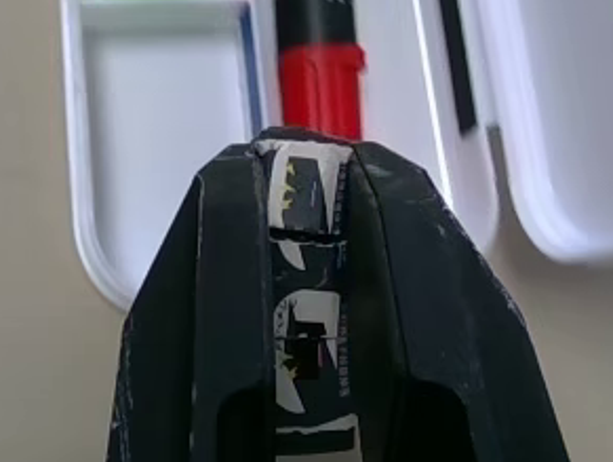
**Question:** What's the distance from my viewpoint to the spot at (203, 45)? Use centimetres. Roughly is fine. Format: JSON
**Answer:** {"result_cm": 18}

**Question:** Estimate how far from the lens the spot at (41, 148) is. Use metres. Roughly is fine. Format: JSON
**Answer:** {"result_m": 0.17}

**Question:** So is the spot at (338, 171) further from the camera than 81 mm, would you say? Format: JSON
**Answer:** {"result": true}

